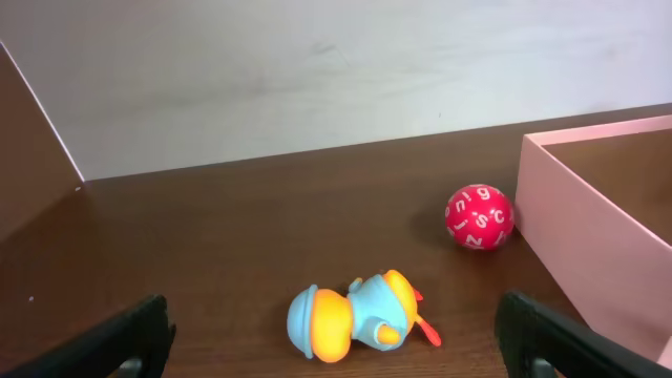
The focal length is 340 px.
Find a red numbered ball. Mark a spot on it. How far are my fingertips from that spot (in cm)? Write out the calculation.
Where the fingertips would meet: pixel (334, 310), depth ≈ 9.5 cm
Red numbered ball: pixel (479, 209), depth ≈ 31.8 cm
Ahead = object depth - fingertip depth = 31.8 - 9.5 = 22.3 cm
Right of the fingertips ≈ 13.3 cm
Down from the fingertips ≈ -1.5 cm
Straight-line distance = √(ahead² + right² + down²) = √(22.3² + 13.3² + (-1.5)²) = 26.0 cm
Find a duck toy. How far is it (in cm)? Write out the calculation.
Pixel: (372, 316)
Opposite edges: (288, 327), (416, 307)
Apparent span = √((416 - 288)² + (327 - 307)²) = 130 px
True span ≈ 9.9 cm
Distance = focal length × true span / apparent span = 340 × 9.9 / 130 = 25.9 cm
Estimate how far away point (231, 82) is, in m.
0.591
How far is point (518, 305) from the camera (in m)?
0.085
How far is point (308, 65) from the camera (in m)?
0.571
